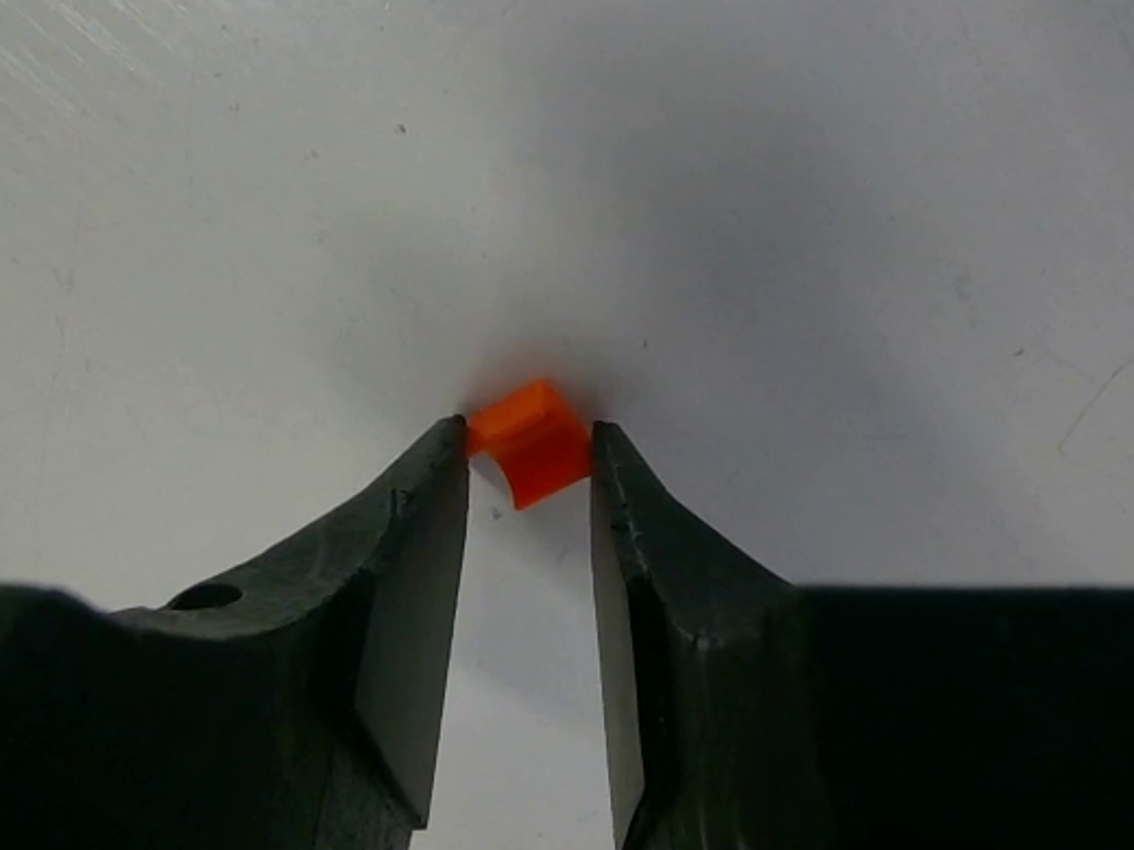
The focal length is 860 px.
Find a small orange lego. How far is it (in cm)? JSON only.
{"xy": [528, 434], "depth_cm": 14.3}
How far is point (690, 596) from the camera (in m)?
0.07
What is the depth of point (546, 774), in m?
0.21
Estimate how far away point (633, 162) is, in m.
0.13
